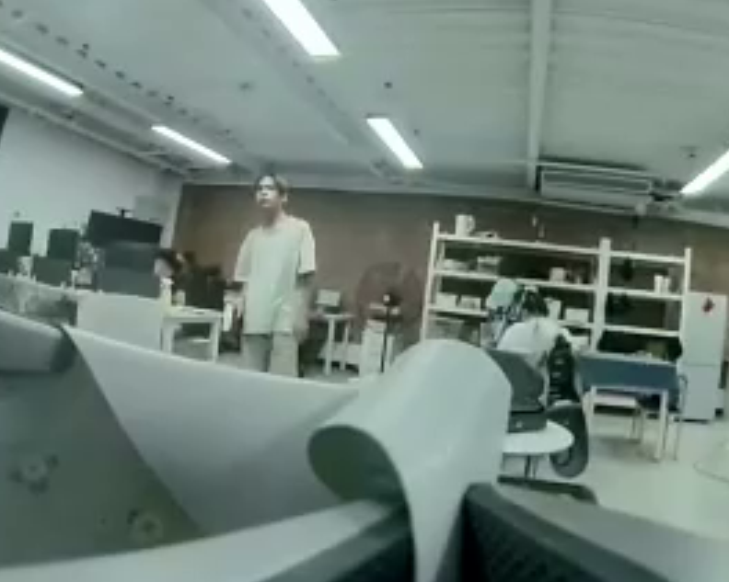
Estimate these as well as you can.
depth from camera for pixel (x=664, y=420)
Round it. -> Depth: 262 cm.
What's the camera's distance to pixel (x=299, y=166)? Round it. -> 577 cm from the camera.
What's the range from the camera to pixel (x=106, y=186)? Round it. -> About 556 cm from the camera.
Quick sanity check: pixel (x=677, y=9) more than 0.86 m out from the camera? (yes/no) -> yes
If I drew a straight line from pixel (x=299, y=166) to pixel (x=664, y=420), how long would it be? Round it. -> About 527 cm.
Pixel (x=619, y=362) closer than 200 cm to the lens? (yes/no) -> no
